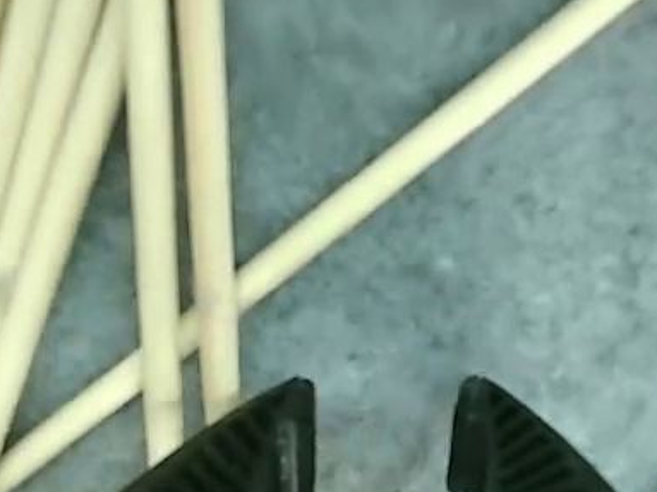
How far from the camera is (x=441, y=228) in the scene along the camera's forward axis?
0.415 ft

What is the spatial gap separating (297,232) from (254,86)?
0.078ft

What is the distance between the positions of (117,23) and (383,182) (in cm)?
4.6

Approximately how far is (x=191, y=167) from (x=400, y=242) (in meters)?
0.036

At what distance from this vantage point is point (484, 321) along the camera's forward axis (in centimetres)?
13.0

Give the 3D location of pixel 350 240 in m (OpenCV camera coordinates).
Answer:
(0.004, -0.001, 0.127)

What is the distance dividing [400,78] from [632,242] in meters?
0.047

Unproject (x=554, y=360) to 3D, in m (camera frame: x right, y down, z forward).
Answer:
(0.039, 0.020, 0.131)

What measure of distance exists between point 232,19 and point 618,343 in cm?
8.3

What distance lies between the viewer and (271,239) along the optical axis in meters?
0.128

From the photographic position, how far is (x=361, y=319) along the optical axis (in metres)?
0.131

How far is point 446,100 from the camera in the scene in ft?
0.398

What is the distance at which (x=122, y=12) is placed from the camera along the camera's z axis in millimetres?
117

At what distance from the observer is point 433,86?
0.121 meters

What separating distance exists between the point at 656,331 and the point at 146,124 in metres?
0.090

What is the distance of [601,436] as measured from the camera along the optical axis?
135 mm

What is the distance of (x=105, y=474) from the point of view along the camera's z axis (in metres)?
0.139

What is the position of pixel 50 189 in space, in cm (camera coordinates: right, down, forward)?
(-4.3, -0.9, 12.3)
